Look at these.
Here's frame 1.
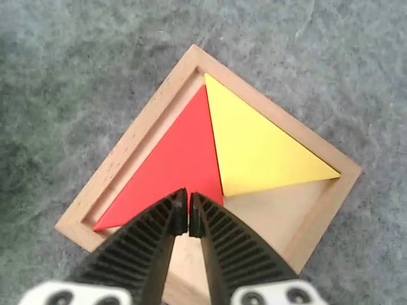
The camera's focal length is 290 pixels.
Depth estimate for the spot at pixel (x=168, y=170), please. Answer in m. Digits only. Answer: 0.153
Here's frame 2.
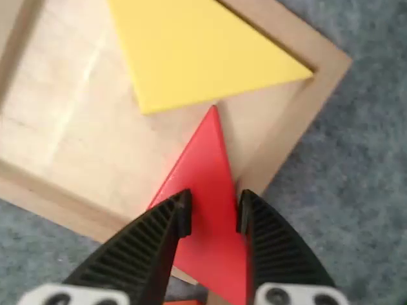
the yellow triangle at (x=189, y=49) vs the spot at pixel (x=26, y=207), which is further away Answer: spot at pixel (x=26, y=207)
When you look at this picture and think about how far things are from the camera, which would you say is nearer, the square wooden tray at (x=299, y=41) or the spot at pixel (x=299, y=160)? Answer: square wooden tray at (x=299, y=41)
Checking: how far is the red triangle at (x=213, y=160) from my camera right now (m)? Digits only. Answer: 0.117
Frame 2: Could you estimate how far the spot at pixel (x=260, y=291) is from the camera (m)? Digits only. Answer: 0.074
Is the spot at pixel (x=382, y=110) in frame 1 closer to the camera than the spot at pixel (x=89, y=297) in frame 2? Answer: Nope
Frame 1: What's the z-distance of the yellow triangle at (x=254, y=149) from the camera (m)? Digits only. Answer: 0.159
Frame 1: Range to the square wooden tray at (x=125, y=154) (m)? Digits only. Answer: 0.154
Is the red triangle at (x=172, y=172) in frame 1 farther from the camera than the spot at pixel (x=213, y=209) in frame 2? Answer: Yep
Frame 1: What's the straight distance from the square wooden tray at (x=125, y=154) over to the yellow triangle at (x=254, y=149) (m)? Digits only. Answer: 0.070
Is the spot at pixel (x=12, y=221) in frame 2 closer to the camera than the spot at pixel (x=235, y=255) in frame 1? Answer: Nope
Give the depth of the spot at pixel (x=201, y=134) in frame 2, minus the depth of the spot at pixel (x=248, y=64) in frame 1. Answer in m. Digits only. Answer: -0.056
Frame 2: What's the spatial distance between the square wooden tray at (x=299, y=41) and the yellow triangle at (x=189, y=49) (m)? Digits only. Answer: 0.040
